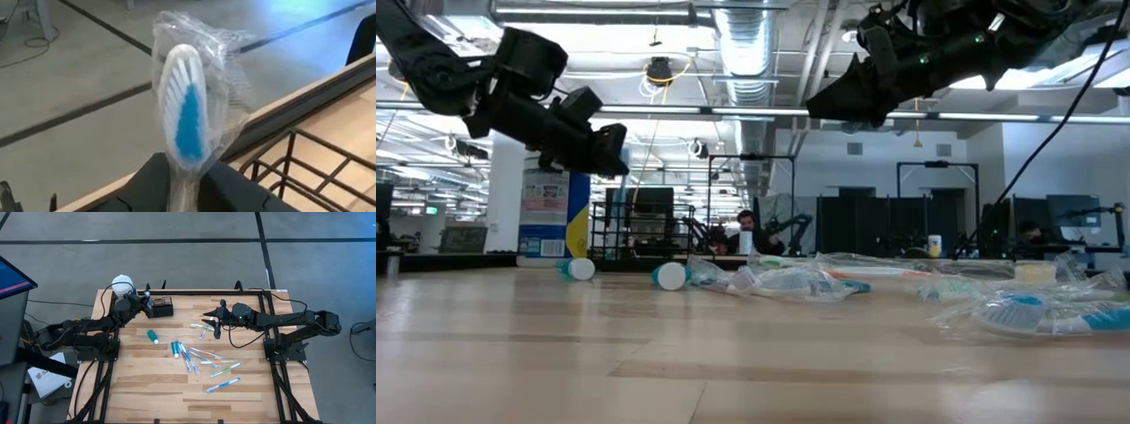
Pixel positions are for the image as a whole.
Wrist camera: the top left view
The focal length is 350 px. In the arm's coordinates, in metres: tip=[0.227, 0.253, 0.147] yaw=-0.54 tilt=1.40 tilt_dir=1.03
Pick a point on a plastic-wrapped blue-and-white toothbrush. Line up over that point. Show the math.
Plastic-wrapped blue-and-white toothbrush: at (181, 115)
Spot straight below the gripper: (184, 161)
Gap right in the image ≈ -0.002 m
Gap up in the image ≈ -0.010 m (as if seen from straight overhead; perspective puts the point's pixel above the landing spot)
Image right, in the arm's axes = (cos(yaw), sin(yaw)) = (cos(-0.54), sin(-0.54)) = (0.858, -0.514)
Image up, in the arm's axes = (-sin(yaw), cos(yaw)) = (0.514, 0.858)
Move = gap right * image right + gap up * image up = -0.002 * (0.858, -0.514) + (-0.010) * (0.514, 0.858) = (-0.007, -0.008) m
Goal = tip + move = (0.227, 0.253) + (-0.007, -0.008) = (0.220, 0.245) m
Distance to move = sqrt((-0.007)^2 + (-0.008)^2) = 0.011 m
Lined up before moving (within 0.02 m)? 0.011 < 0.02, so yes
